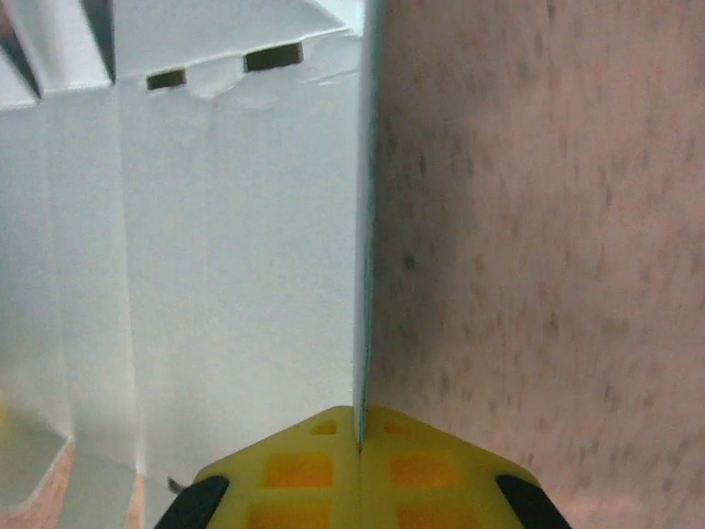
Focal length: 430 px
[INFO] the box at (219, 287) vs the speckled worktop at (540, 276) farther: the box
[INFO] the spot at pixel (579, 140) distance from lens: 11cm
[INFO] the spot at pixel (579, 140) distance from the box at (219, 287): 12cm
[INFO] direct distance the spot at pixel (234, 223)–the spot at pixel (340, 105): 5cm
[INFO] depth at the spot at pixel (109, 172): 16cm
